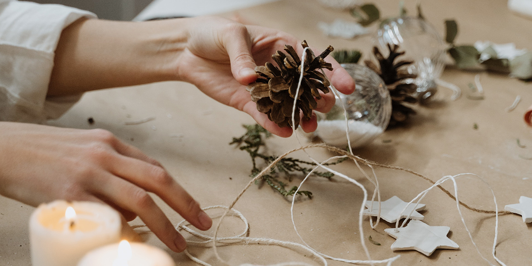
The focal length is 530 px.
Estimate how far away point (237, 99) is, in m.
0.491
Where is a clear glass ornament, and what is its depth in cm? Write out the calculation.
Pixel: (416, 50)
Edge pixels: (397, 17), (435, 92)
Size in the image = √((435 − 397)² + (92 − 17)²) = 84 px
Actual size ≈ 9.8 cm
Depth = focal length × actual size ÷ size in the image = 530 × 9.8 ÷ 84 = 61.8 cm
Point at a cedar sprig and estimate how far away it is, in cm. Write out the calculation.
Pixel: (281, 166)
Edge pixels: (233, 137), (329, 179)
Size in the image = √((329 − 233)² + (179 − 137)²) = 105 px
Actual size ≈ 9.5 cm
Depth = focal length × actual size ÷ size in the image = 530 × 9.5 ÷ 105 = 48.0 cm
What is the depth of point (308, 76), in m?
0.406
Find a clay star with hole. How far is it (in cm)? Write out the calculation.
Pixel: (421, 238)
Edge pixels: (384, 230), (457, 245)
Size in the image = √((457 − 384)² + (245 − 230)²) = 75 px
Actual size ≈ 5.6 cm
Depth = focal length × actual size ÷ size in the image = 530 × 5.6 ÷ 75 = 39.6 cm
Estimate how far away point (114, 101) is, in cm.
59.4
